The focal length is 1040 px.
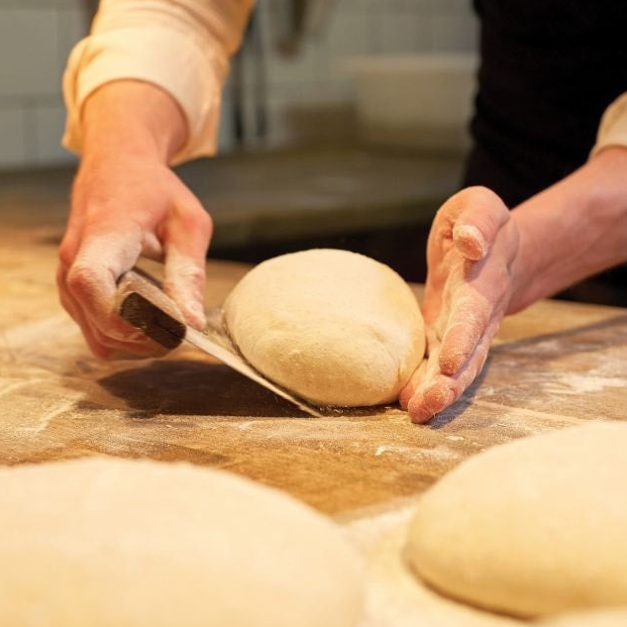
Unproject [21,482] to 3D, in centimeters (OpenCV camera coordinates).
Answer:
(-17, 10, 61)

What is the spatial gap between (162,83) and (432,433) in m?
0.66

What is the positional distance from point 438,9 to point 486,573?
310cm

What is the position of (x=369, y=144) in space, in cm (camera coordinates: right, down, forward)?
(16, -48, 295)

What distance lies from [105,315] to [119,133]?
0.32 metres

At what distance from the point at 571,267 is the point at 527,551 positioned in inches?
26.3

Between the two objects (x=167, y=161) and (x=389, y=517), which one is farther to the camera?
(x=167, y=161)

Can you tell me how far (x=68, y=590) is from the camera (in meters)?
0.52

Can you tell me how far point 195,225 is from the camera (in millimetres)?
1108

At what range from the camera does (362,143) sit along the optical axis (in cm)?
299

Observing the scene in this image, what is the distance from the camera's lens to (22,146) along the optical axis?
259cm

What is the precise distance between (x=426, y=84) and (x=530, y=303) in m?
1.54

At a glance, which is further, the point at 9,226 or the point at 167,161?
the point at 9,226

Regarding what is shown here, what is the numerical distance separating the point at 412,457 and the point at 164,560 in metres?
0.32

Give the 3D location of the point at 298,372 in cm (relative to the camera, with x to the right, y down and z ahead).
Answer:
(-1, 5, 94)

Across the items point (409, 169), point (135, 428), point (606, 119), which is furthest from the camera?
point (409, 169)

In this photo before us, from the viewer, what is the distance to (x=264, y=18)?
2.92 meters

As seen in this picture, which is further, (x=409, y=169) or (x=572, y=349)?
(x=409, y=169)

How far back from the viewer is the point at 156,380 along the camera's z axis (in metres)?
1.04

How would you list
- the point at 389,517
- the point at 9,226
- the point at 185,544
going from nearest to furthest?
the point at 185,544
the point at 389,517
the point at 9,226

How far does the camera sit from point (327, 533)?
0.60 meters

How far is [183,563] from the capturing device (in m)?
0.53

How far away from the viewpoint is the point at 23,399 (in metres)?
0.97
